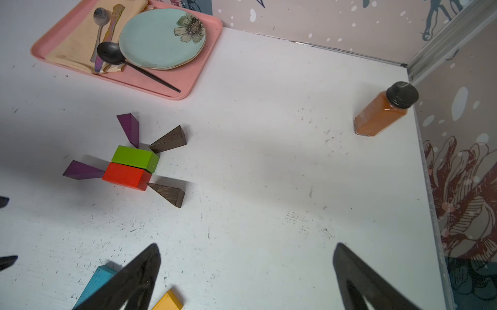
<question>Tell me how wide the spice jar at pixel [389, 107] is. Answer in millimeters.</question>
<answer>52 millimeters</answer>
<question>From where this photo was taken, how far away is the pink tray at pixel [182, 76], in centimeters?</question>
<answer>39.7 centimeters</answer>
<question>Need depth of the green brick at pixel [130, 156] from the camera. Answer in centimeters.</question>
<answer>29.5 centimeters</answer>
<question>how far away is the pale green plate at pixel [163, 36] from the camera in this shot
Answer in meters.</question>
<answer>0.432 meters</answer>
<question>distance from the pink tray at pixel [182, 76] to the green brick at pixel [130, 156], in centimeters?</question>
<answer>20.3 centimeters</answer>
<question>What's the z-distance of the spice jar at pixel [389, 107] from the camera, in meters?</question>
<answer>0.292 meters</answer>
